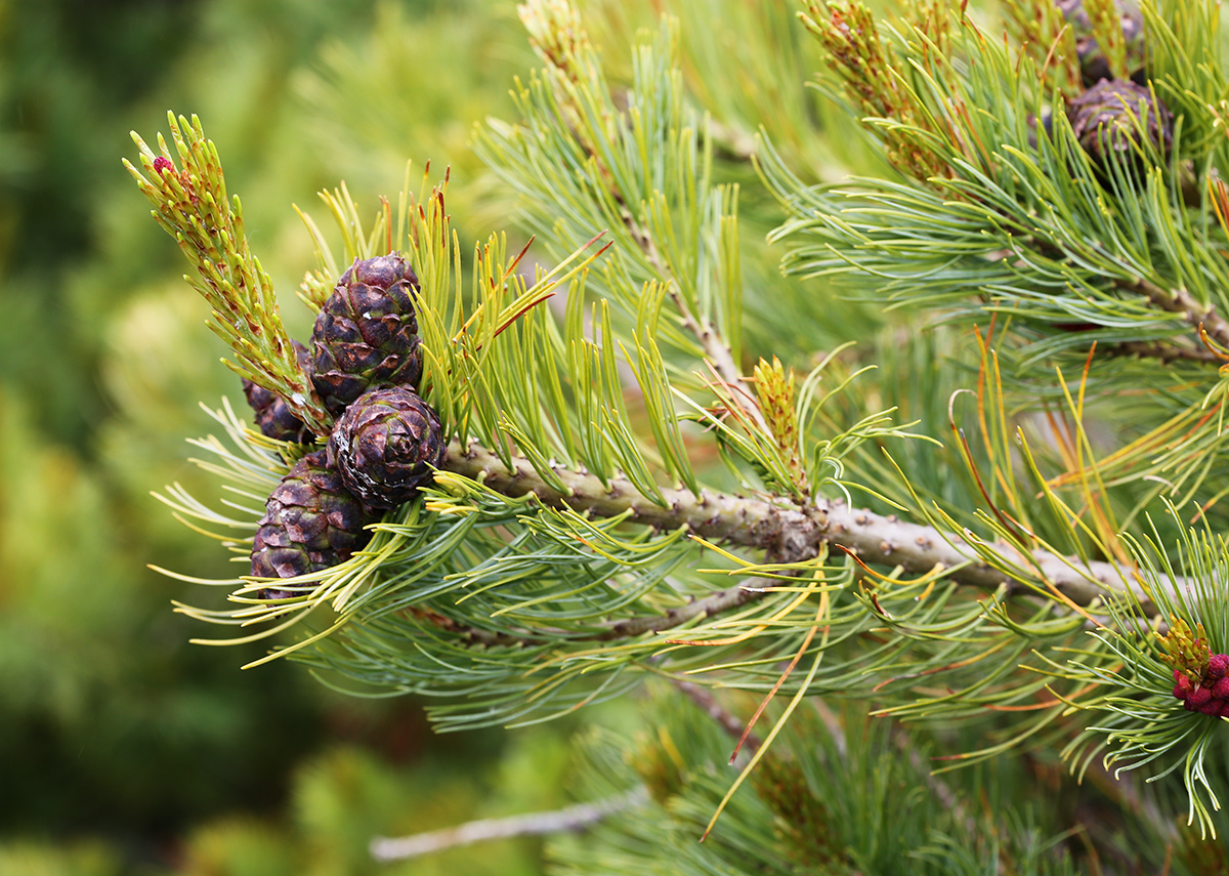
**Question:** Can I get the width of the young pine cone @ (368,332)? Tell me briefly.
**Answer:** Probably around 0.03 metres.

**Question:** Is the cone cluster @ (362,429) more than 0.1 metres wide, edge to edge?
**Answer:** no

**Question:** how long the cone cluster @ (362,429) in real life
Tell me briefly.
**Answer:** Approximately 0.11 metres.

**Question:** Tell me how wide the side branchlet @ (222,263) is. Answer in a sentence.
**Answer:** I'd estimate 0.02 metres.

**Question:** Figure out the length of the young pine cone @ (368,332). Tell me briefly.
**Answer:** Around 0.05 metres long.

**Question:** Please determine how far apart the side branchlet @ (222,263) and the young pine cone @ (368,332) are. Tell me briefly.
**Answer:** 0.05 metres

**Question:** So how far away from us is the side branchlet @ (222,263) in this picture? Tell me briefly.
**Answer:** 0.33 metres from the camera.

